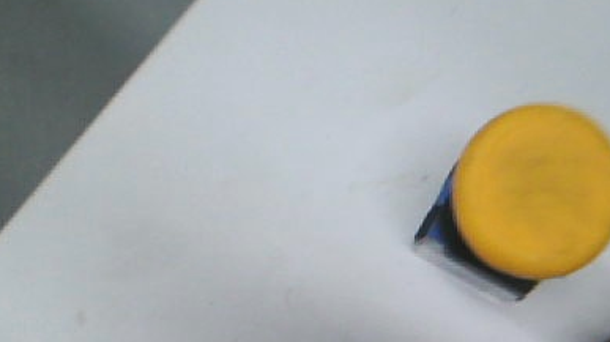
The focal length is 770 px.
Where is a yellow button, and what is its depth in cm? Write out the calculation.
Position in the image: (541, 182)
Opposite edges: (477, 254), (602, 130)
Span in pixels = √((602 - 477)² + (254 - 130)²) = 176 px
Actual span ≈ 3.8 cm
Depth = focal length · actual span / span in pixels = 770 · 3.8 / 176 = 16.6 cm
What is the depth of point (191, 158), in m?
0.24
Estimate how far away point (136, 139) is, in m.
0.24
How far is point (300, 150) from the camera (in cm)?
23.9
